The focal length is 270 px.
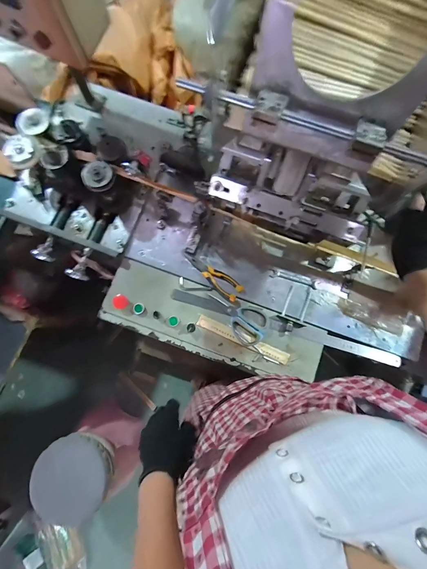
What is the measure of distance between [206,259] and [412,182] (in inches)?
19.27

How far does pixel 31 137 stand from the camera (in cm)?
64.2

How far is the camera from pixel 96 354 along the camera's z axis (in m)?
1.29

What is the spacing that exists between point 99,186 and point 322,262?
60.0 centimetres

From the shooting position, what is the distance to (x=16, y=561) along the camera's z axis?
944mm

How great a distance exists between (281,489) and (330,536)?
0.04m

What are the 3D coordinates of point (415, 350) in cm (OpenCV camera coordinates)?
(52.0, 16.9, 68.5)

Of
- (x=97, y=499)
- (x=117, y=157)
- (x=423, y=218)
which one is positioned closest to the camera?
(x=423, y=218)

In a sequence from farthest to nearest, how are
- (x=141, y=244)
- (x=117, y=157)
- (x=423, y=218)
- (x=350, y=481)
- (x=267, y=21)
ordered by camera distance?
(x=141, y=244) > (x=117, y=157) > (x=423, y=218) > (x=267, y=21) > (x=350, y=481)

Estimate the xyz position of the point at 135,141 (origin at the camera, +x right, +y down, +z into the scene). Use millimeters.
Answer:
(-237, -435, 806)

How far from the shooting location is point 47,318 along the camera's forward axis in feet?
3.64

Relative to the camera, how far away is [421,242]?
0.42 metres

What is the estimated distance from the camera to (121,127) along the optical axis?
0.80 m

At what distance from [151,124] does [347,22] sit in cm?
59.2

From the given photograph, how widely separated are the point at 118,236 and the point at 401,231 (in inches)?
24.95

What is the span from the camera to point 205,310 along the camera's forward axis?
71.6cm

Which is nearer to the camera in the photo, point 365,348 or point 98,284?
point 365,348

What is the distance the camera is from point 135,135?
80.4 centimetres

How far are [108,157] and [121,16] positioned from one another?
3.220ft

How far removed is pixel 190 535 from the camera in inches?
8.40

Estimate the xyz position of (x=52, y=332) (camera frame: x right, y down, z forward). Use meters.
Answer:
(-0.694, 0.207, 1.146)

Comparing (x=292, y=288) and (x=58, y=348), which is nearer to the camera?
(x=292, y=288)

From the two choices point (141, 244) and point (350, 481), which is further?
point (141, 244)
